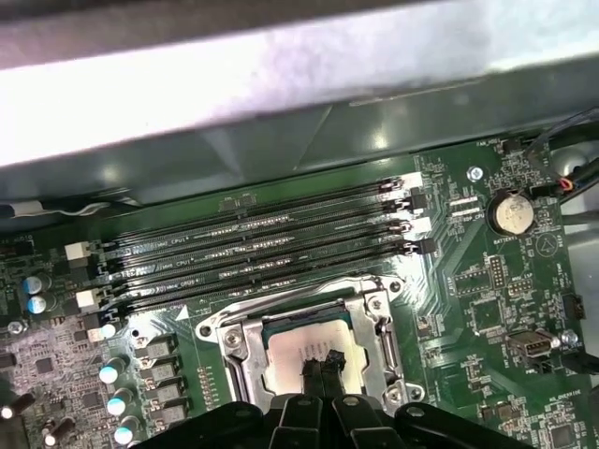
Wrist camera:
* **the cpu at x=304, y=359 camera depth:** 17.6 cm.
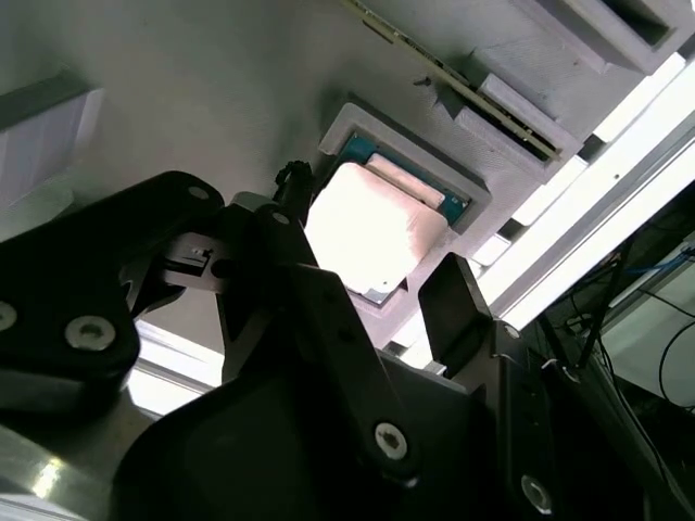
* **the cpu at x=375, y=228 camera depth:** 14.6 cm.
